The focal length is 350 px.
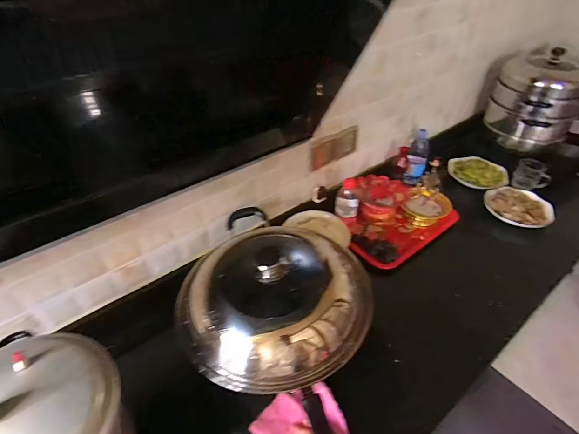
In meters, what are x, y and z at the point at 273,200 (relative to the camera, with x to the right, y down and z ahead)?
(-0.042, -0.046, 0.928)

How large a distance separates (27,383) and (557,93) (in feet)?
5.156

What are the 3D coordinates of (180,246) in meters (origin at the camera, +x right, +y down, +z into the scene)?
(-0.260, 0.070, 0.822)

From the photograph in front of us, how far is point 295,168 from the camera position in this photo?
915 millimetres

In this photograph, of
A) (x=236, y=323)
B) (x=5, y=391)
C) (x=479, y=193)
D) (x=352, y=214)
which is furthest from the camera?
(x=479, y=193)

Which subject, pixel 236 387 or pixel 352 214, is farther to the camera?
pixel 352 214

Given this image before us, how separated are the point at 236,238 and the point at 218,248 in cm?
5.8

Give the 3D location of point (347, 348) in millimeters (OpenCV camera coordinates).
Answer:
(99, 223, 587)

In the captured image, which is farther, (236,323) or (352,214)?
(352,214)

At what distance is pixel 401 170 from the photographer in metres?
1.128

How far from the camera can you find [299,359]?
2.001 feet

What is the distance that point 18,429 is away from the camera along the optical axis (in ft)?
1.440

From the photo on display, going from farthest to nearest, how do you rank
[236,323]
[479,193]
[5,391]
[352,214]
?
[479,193] > [352,214] > [236,323] > [5,391]

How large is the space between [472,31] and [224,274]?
1110mm

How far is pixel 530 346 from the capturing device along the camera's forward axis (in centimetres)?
163.7

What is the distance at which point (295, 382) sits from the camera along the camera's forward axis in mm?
549

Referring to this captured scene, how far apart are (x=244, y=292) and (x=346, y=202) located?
0.469m

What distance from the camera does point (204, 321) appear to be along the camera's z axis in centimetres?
61.0

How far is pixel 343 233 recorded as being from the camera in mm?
937

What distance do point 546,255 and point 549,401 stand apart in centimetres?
83.2

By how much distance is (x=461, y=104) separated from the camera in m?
1.332

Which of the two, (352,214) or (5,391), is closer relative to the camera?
(5,391)

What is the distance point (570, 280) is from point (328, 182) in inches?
65.97
